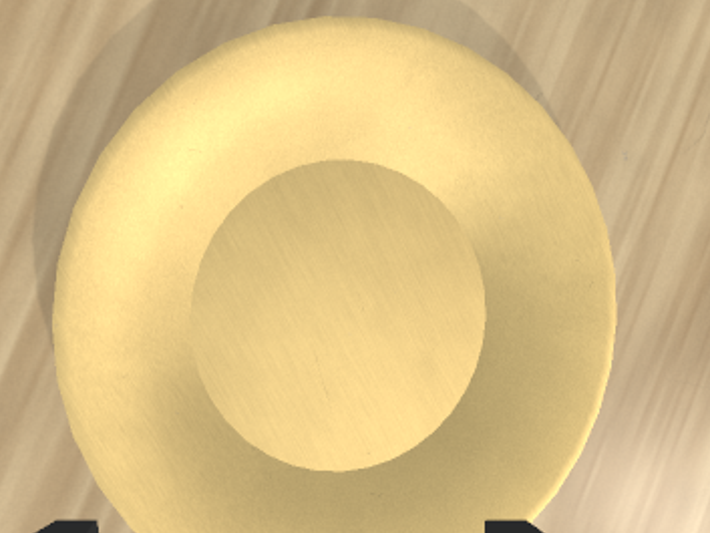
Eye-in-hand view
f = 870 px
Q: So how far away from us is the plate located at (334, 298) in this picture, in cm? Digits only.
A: 22.6
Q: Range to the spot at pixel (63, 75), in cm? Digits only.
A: 20.6
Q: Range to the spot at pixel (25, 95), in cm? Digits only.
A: 20.3
